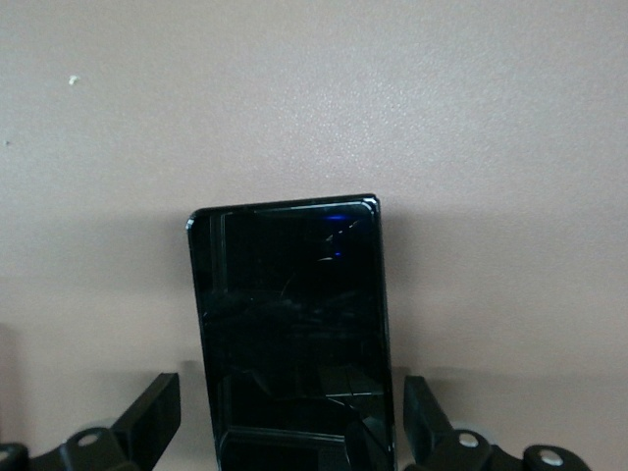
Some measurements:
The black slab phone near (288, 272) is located 6 cm from the end effector's fingertips.
